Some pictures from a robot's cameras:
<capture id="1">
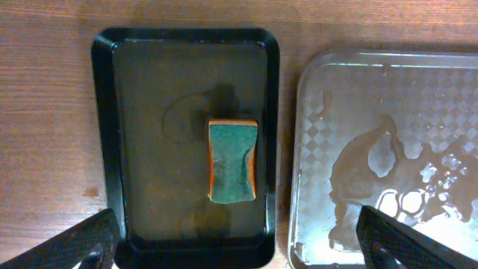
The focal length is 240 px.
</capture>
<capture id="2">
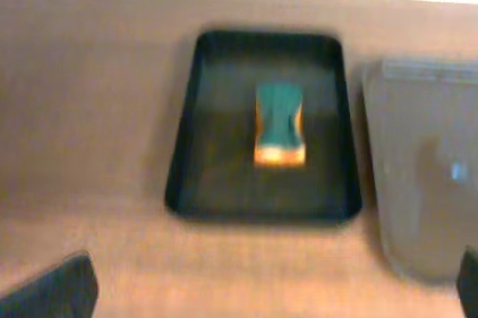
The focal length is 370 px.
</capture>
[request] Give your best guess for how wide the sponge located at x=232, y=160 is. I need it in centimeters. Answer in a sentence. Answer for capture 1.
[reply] The estimated width of the sponge located at x=232, y=160 is 5.5 cm.
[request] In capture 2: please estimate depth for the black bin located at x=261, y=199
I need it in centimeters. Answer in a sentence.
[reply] Judging by eye, the black bin located at x=261, y=199 is 37.9 cm from the camera.
